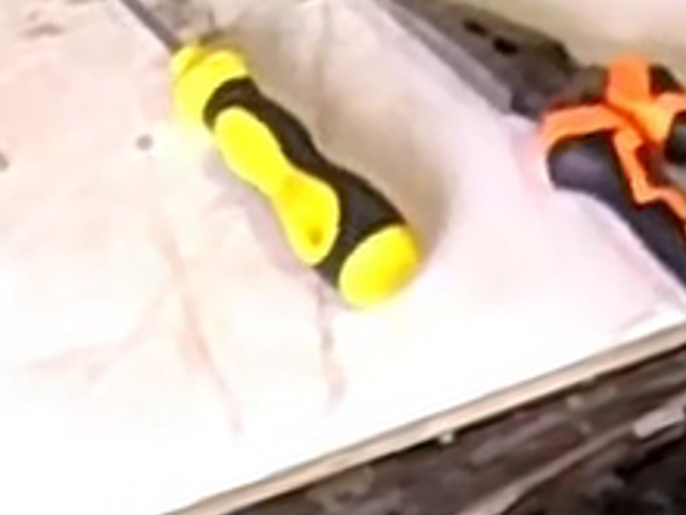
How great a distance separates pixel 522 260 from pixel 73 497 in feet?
0.382

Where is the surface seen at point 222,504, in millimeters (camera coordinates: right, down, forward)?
(-25, 51, 477)

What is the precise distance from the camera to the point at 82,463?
47.9 centimetres

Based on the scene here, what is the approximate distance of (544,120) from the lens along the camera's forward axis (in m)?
0.536

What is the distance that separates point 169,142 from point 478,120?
0.237 ft

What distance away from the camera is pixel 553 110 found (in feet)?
1.758

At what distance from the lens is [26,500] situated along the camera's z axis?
0.473 metres

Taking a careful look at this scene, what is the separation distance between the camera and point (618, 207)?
52.3cm

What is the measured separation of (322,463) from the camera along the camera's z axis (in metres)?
0.484

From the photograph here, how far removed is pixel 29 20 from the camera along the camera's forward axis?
55.9cm

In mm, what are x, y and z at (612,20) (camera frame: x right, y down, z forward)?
(65, -57, 569)

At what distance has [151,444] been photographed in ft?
1.581

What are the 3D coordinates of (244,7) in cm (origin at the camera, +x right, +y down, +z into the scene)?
(-2.4, -6.0, 56.7)

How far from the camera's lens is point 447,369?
500mm
